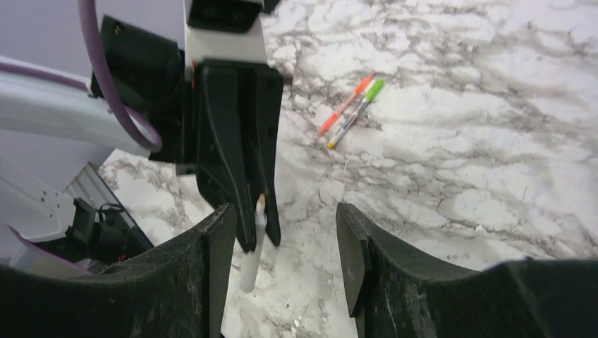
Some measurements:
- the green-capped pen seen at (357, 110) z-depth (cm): 48.9
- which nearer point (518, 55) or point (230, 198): point (230, 198)
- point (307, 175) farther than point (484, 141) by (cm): 8.5
